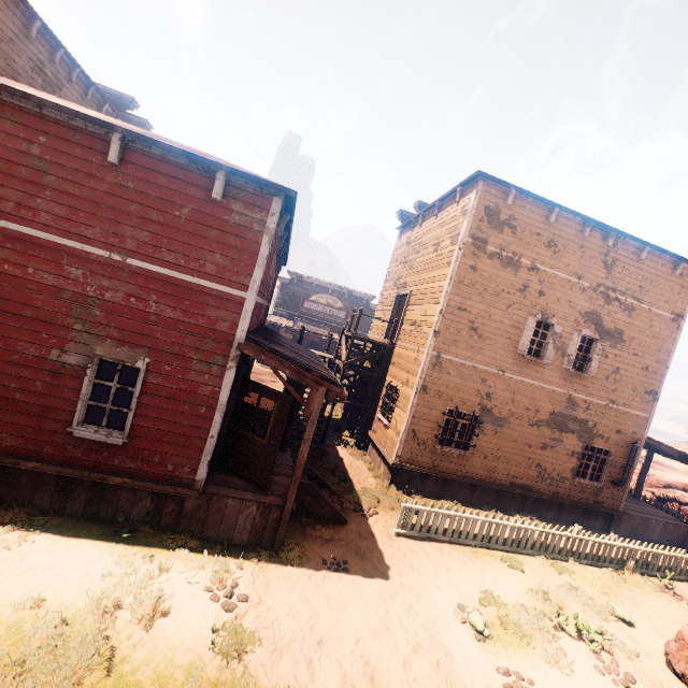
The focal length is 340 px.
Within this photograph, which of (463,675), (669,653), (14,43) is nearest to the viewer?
(463,675)

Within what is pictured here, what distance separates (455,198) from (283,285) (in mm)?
23585

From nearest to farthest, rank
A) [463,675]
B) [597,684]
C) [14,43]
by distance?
1. [463,675]
2. [597,684]
3. [14,43]

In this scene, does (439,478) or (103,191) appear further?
(439,478)

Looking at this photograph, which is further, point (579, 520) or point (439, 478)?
point (579, 520)

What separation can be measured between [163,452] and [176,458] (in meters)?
0.27

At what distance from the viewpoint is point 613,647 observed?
7293 mm

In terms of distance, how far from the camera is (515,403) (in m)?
12.6

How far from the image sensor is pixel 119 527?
264 inches

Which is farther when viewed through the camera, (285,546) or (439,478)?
(439,478)

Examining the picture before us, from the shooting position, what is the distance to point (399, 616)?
6473 millimetres

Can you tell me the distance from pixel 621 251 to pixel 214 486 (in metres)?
15.6

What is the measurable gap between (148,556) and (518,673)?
6.73 m

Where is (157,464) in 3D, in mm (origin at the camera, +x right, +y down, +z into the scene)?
(-3641, 2361, 6715)

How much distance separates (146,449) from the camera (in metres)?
6.66

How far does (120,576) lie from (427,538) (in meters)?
7.36

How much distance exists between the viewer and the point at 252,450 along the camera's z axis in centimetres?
779

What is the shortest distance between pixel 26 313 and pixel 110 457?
297cm

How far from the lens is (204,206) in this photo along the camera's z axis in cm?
642

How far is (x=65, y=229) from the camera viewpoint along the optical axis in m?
6.04

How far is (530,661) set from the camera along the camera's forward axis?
6.30 m

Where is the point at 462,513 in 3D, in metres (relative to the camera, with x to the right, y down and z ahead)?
(3.35, 4.78, 9.71)

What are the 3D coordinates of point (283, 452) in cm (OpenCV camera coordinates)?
(-177, 314, 1001)
